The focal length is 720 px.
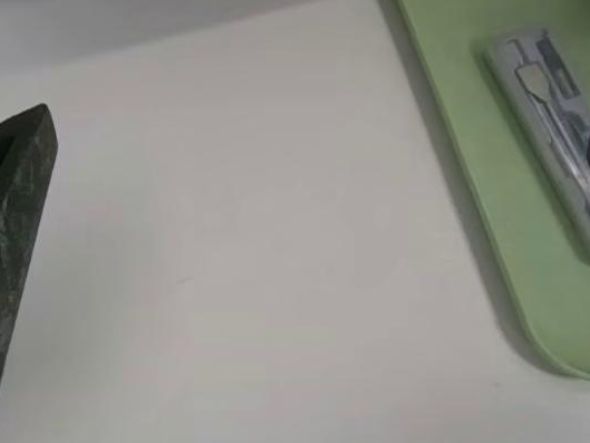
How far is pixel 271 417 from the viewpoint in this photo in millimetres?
327

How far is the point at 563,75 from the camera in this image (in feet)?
1.180

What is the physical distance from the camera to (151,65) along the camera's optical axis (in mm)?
369

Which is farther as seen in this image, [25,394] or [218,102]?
[218,102]

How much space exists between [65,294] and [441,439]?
0.598 feet

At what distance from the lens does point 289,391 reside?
330mm

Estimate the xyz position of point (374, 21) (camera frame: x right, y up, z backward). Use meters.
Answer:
(0.042, 0.107, -0.380)

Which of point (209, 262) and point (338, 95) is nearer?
point (209, 262)

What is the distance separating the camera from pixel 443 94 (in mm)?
369

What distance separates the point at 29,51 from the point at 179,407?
0.198 metres

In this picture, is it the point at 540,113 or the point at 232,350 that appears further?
the point at 540,113

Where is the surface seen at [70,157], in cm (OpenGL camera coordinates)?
(-11.3, 3.2, -35.5)

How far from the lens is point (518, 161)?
1.182 ft

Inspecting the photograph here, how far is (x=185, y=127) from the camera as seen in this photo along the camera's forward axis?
1.182ft

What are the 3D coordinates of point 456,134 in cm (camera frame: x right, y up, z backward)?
(7.8, 4.3, -35.2)

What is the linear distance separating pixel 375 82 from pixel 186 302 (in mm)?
147

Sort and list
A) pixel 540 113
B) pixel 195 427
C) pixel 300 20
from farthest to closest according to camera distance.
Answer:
pixel 300 20
pixel 540 113
pixel 195 427

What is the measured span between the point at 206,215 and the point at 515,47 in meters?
0.178

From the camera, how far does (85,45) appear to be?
0.370 meters

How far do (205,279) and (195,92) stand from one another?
3.83 inches

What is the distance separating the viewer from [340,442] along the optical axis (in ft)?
1.067

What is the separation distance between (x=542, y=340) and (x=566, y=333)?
12 millimetres

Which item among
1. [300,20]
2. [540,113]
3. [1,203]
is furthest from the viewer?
[300,20]
